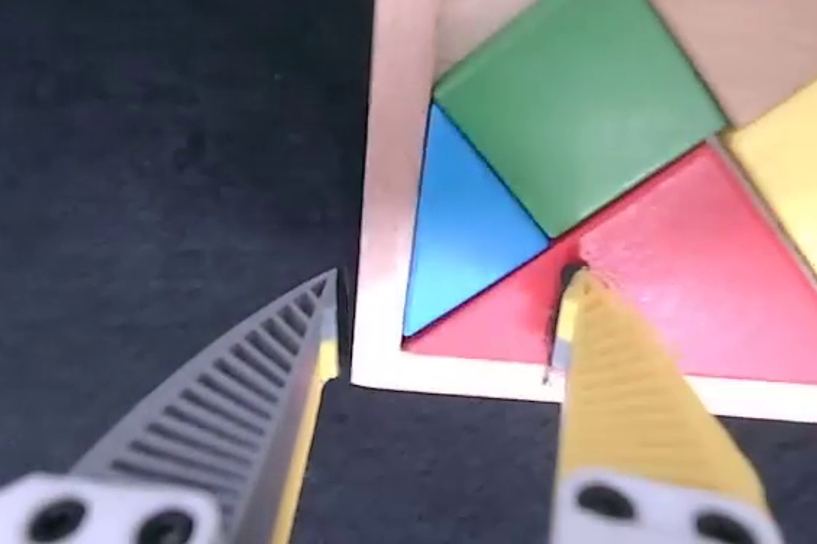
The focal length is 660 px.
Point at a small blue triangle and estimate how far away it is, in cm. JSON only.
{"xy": [468, 226], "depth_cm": 11.8}
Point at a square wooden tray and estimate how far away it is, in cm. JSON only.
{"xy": [404, 139], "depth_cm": 11.1}
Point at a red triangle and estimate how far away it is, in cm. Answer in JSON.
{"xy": [687, 300], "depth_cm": 12.2}
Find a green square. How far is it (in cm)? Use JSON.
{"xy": [580, 96], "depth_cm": 10.7}
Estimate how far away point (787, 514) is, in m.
0.151
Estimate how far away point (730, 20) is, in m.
0.101
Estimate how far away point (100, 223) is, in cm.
12.3
